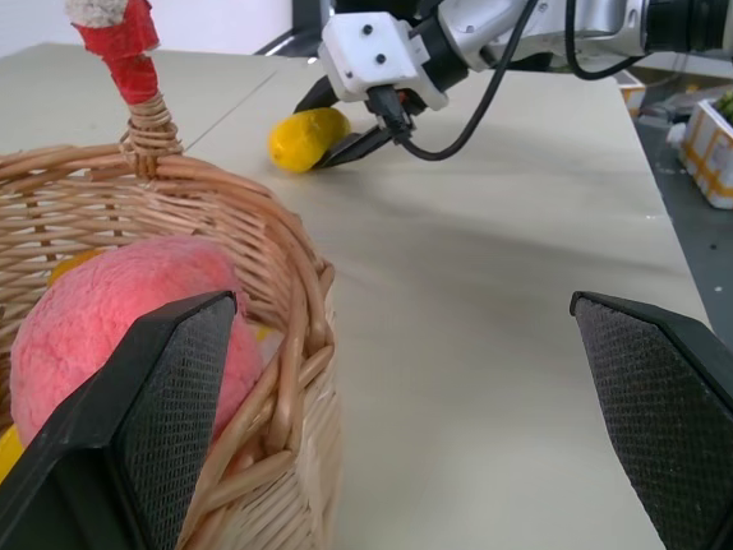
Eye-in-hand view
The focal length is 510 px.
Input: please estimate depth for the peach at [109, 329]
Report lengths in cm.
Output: 12.7
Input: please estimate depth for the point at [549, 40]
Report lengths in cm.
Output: 31.1
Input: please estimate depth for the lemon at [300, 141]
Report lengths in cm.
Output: 39.2
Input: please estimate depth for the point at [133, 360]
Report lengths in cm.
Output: 6.9
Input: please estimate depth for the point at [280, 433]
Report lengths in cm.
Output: 11.5
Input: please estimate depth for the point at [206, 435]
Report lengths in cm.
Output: 8.7
